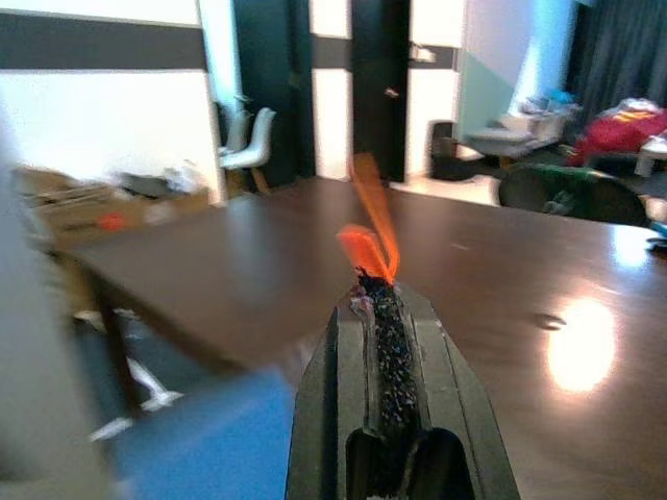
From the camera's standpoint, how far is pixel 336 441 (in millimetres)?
65

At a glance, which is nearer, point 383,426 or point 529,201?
point 383,426

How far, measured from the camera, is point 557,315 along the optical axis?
1.507ft

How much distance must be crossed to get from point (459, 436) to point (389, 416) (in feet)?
0.037

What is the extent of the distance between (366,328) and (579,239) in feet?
2.519

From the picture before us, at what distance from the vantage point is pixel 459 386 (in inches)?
3.02

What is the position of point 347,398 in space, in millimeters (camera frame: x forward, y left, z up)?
(71, -2, -26)

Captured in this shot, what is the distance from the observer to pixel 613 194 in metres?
0.837

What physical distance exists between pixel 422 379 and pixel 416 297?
26 mm

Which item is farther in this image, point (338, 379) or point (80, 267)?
point (80, 267)

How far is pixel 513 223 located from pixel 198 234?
58.6 centimetres

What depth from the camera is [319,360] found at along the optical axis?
0.082m

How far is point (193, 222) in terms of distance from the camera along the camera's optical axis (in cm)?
83.5

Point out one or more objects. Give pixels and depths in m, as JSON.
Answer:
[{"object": "keys", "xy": [368, 245], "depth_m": 0.120}]

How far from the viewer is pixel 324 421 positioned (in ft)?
0.226

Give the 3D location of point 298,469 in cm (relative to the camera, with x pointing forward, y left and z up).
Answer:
(6.4, 0.5, -3.4)

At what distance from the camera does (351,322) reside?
0.088 metres

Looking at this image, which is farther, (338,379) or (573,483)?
(573,483)
